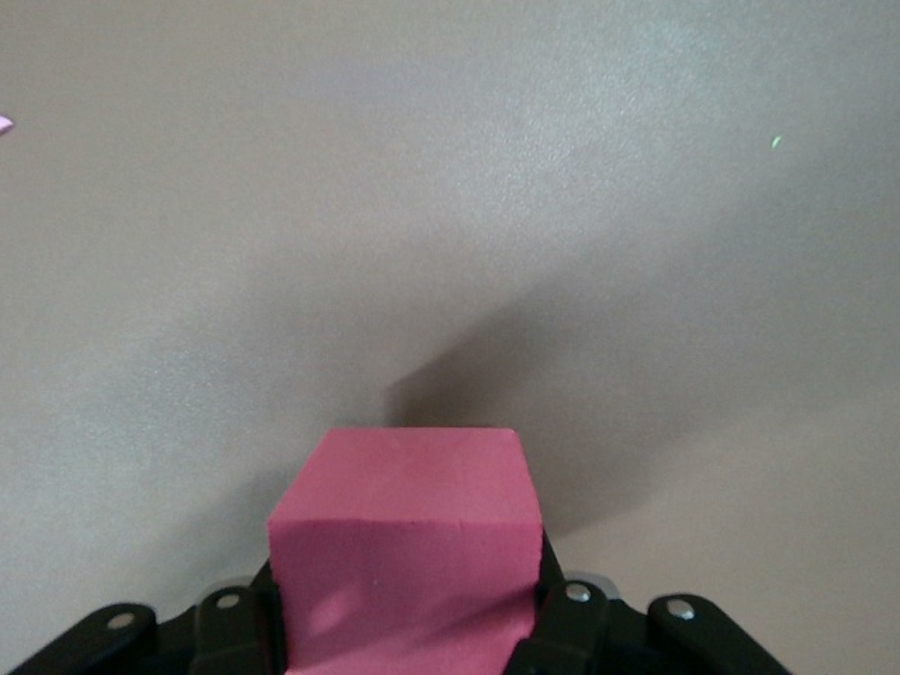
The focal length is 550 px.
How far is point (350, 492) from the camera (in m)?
0.13
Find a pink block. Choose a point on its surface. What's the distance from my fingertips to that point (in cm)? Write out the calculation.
Where the fingertips would meet: at (417, 537), depth ≈ 16.4 cm
Pink block: at (404, 530), depth ≈ 11.3 cm
Forward = object depth - fingertip depth = 11.3 - 16.4 = -5.1 cm
Right of the fingertips ≈ 0.1 cm
Down from the fingertips ≈ -2.0 cm
Distance = √(forward² + right² + down²) = √((-5.1)² + 0.1² + (-2.0)²) = 5.5 cm
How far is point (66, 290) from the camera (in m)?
0.19
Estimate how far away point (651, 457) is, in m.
0.20
